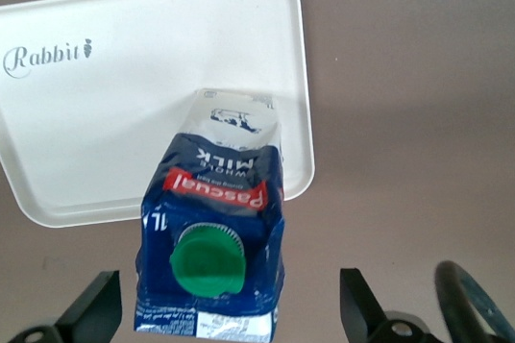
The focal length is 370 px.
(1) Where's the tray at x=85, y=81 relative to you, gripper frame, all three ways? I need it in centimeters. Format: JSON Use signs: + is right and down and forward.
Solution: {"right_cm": -14.6, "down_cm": -9.3, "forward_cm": 19.5}
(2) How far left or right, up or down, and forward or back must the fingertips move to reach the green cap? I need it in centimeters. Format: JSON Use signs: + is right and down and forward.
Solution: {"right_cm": -1.0, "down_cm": -0.5, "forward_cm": 0.3}
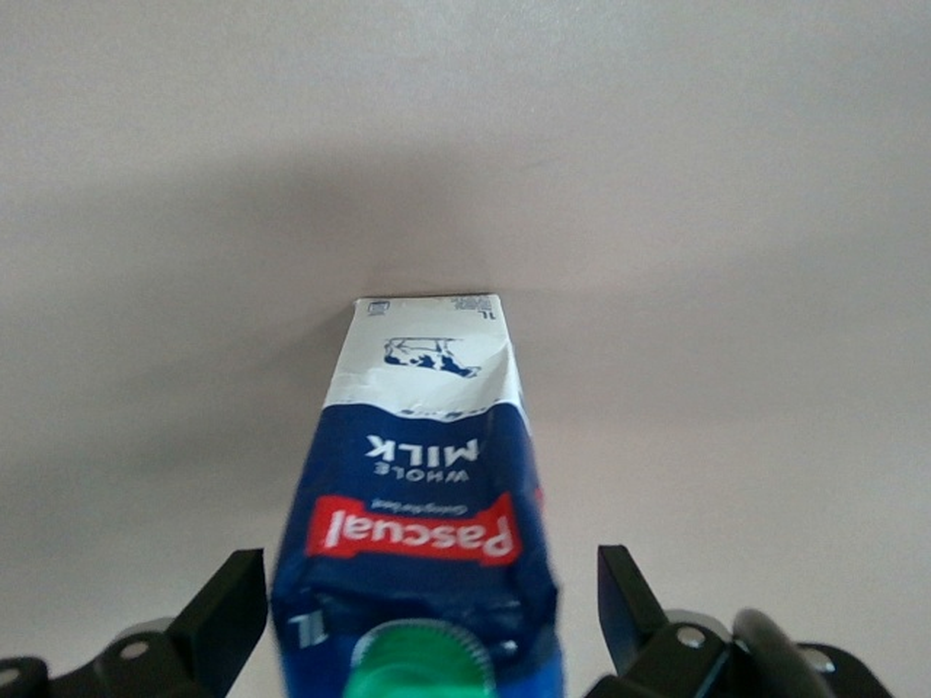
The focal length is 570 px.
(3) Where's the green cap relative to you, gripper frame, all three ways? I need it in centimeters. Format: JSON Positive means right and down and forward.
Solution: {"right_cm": -0.2, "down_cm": 0.2, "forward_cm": -4.3}
